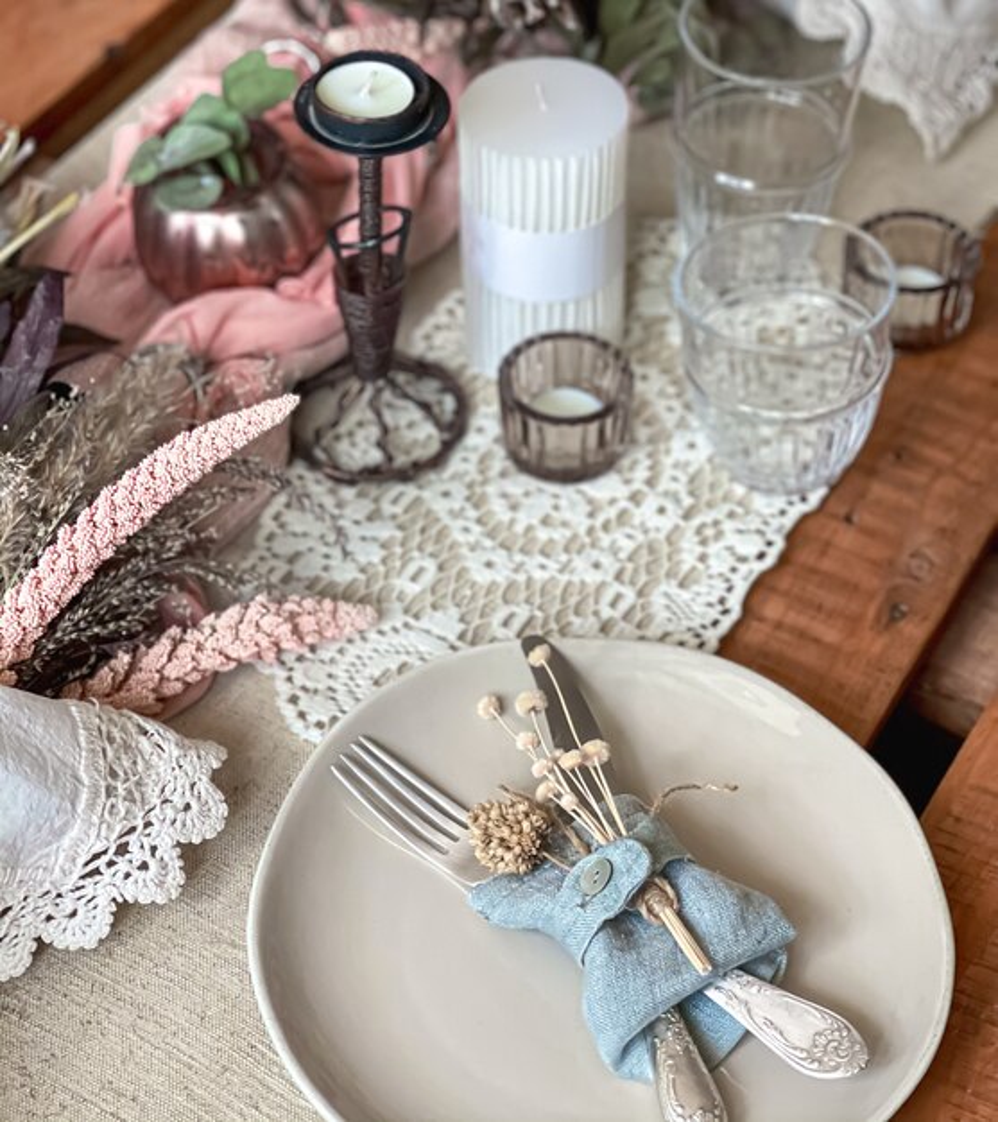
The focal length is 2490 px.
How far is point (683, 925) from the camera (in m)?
0.79
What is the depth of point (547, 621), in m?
0.93
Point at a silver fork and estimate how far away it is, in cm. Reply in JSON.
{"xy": [455, 861], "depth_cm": 84.1}
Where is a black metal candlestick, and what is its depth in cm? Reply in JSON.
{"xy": [369, 302], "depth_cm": 93.5}
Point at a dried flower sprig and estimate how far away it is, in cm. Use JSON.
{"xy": [585, 794], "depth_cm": 83.2}
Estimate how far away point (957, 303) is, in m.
1.01
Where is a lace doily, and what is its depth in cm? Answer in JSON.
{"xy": [524, 527], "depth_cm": 96.7}
